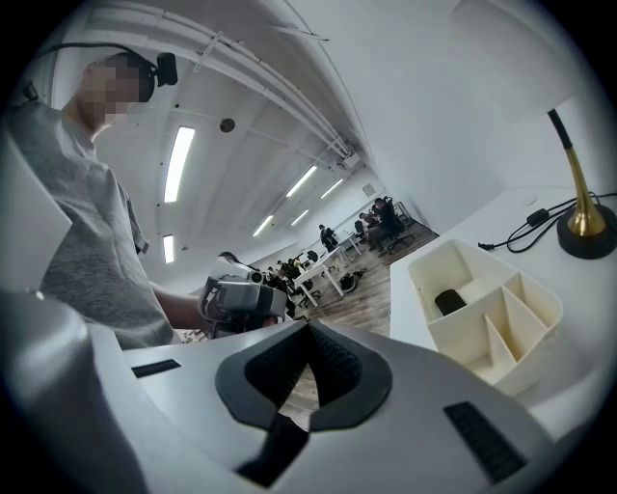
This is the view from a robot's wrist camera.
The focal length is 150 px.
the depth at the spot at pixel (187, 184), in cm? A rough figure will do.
around 224 cm
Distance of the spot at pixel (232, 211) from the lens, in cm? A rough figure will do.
around 377 cm
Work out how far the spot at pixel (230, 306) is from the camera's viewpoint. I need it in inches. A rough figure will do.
around 5 in
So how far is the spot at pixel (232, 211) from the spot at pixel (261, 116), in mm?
around 2542 mm
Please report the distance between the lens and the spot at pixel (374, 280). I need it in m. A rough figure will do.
around 2.42 m
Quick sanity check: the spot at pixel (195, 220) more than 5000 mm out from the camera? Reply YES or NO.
NO
